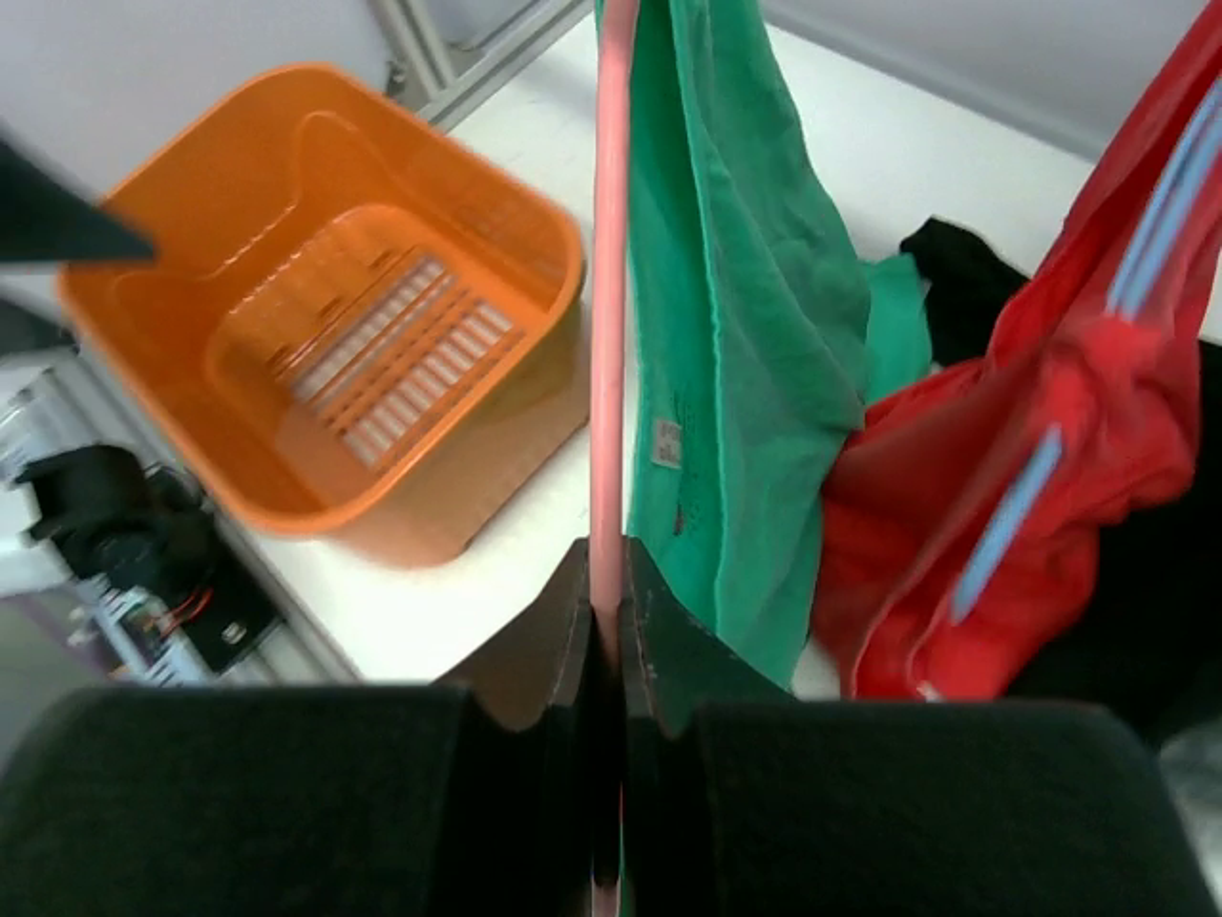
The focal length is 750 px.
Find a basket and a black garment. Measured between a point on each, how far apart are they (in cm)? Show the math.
Basket: at (350, 329), depth ≈ 66.9 cm
Black garment: at (1142, 650), depth ≈ 35.5 cm
Offset across the image ≈ 53.6 cm
Depth offset = 66.9 − 35.5 = 31.4 cm
Straight-line distance = √(offset across the image² + depth offset²) = √(53.6² + 31.4²) = 62.1 cm
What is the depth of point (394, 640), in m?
0.561
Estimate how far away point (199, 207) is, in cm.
62.1
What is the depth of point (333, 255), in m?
0.704
